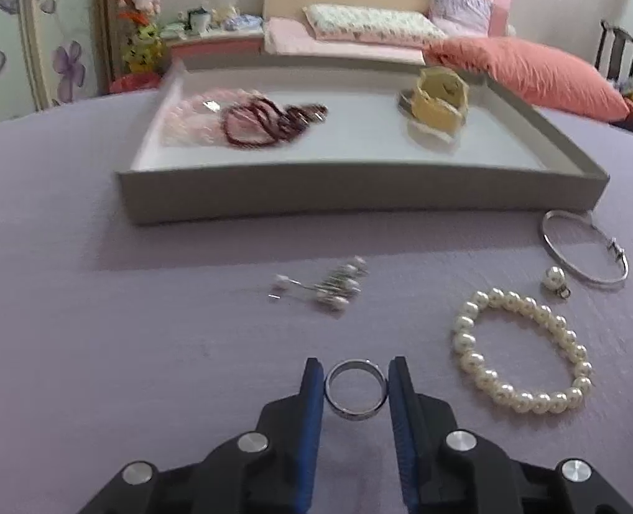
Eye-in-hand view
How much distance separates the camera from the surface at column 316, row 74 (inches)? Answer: 13.6 inches from the camera.
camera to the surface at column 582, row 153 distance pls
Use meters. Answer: Depth: 0.249 meters.
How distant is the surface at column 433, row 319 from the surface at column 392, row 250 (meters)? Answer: ~0.046 meters
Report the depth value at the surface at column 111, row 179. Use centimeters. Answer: Approximately 22.9 centimeters.
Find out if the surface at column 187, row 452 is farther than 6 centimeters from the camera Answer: Yes
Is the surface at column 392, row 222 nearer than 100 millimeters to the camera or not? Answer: No
